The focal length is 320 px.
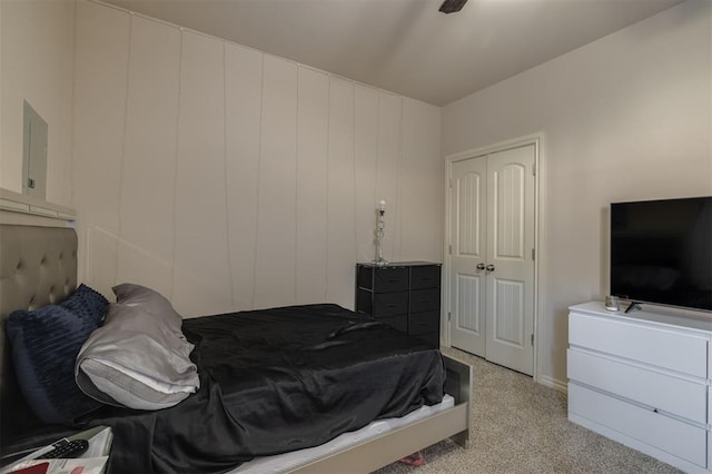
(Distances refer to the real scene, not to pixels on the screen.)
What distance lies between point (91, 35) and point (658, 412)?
413 centimetres

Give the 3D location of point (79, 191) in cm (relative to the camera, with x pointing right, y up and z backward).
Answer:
(-182, 30, -214)

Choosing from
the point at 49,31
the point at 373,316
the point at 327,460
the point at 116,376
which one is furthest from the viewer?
the point at 373,316

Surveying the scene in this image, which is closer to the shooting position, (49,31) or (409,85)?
(49,31)

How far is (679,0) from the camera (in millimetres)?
2039

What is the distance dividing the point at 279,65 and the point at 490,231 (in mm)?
2498

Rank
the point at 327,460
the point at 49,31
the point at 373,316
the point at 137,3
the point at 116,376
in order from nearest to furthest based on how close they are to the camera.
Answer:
the point at 116,376 → the point at 327,460 → the point at 49,31 → the point at 137,3 → the point at 373,316

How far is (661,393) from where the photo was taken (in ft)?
5.81

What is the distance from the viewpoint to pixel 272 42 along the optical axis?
102 inches

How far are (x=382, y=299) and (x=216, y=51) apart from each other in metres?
2.47

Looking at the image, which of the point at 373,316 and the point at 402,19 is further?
the point at 373,316

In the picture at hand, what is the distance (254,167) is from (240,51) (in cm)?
93

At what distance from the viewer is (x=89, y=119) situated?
2.15 m

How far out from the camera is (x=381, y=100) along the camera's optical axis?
3.41 m

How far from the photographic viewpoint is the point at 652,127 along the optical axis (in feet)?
7.16

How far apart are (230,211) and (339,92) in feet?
5.14

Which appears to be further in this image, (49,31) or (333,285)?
(333,285)

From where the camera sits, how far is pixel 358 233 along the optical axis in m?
3.28

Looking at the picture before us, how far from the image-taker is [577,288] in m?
2.54

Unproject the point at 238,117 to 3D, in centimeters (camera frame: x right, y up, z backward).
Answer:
(-96, 98, -264)

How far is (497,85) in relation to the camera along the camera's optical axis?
3168 mm

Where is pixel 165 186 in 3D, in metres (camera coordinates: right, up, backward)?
(-1.41, 0.37, -2.39)

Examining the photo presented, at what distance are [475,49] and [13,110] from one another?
285 cm
